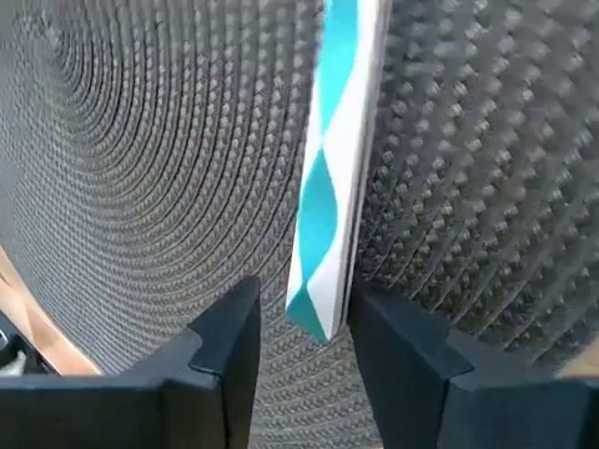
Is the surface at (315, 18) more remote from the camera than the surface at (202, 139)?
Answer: No
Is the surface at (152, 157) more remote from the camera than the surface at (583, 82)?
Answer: Yes
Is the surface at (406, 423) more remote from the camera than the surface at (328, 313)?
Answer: No
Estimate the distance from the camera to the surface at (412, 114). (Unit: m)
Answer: Its depth is about 0.09 meters.
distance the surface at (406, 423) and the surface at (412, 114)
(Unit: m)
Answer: Roughly 0.06 meters in a straight line.
